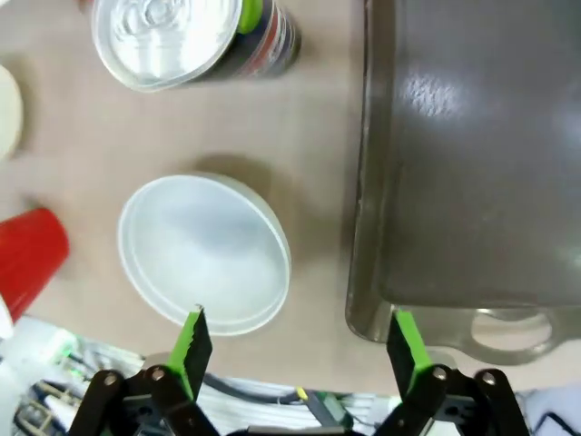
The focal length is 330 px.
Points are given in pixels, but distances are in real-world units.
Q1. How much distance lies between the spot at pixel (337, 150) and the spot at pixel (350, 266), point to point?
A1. 8.1 cm

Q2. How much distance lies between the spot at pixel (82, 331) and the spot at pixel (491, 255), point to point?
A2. 43.7 cm

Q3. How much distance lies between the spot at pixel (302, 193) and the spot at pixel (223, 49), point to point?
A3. 14.1 cm

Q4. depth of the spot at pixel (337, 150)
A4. 19.7 cm

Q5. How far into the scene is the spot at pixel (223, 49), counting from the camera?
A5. 7.7 cm

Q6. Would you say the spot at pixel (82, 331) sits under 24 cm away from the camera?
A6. no

